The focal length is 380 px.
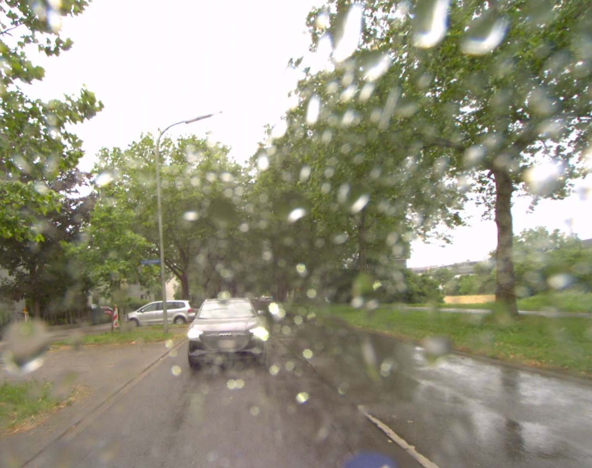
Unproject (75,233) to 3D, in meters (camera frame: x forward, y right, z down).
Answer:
(21.03, -13.11, -0.15)

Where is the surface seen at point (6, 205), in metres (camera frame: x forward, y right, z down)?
(6.61, -5.48, -0.59)

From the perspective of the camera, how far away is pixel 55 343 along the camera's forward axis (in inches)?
538

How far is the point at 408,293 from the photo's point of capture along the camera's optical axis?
51.4 m

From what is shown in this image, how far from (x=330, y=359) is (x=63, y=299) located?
1885cm

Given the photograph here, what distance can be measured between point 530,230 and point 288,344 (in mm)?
79460

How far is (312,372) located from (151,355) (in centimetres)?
563

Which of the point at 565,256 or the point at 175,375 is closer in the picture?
the point at 175,375

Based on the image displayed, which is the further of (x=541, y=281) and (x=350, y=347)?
(x=541, y=281)

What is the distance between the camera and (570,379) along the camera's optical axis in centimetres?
683

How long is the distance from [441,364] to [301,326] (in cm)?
1242

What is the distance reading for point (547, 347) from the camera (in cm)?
928

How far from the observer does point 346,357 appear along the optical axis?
995 cm

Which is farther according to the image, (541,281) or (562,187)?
(541,281)

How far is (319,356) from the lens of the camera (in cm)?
1019

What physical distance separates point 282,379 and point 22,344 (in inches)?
560

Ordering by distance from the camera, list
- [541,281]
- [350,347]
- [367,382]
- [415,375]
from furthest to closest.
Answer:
[541,281]
[350,347]
[415,375]
[367,382]

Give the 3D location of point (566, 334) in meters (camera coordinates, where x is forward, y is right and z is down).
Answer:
(10.38, 6.65, 2.62)

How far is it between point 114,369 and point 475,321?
1291cm

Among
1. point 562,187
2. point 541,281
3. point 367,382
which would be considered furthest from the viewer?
point 541,281

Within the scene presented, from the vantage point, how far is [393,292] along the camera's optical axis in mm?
52647

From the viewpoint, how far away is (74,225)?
1968 centimetres

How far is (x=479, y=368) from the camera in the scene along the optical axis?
9.10 metres
